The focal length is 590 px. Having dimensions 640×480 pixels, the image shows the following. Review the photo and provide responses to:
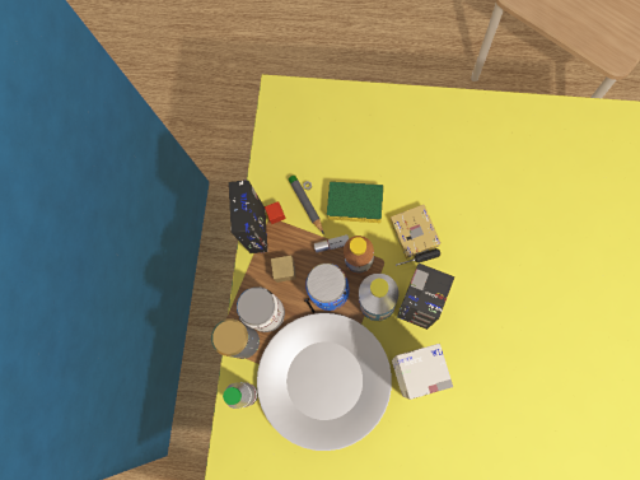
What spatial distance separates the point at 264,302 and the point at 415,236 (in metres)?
0.327

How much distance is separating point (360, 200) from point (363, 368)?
1.079 ft

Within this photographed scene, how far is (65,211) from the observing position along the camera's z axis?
3.876 ft

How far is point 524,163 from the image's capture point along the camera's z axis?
1.195 m

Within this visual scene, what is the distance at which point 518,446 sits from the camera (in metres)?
1.067

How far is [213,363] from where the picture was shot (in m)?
1.956

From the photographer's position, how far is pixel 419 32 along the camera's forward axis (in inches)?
86.00

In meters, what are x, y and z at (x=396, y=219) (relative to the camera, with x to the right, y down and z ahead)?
(0.152, -0.039, 1.160)

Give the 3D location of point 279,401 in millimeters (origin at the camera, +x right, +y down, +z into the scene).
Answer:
(-77, 309, 1110)

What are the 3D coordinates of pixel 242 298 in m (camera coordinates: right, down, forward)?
(-0.138, 0.106, 1.054)

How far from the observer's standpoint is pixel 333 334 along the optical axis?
1.133 meters

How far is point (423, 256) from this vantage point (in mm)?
1149

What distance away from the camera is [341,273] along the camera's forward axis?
42.00 inches

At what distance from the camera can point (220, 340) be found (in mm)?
1035

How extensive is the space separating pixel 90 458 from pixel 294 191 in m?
0.792
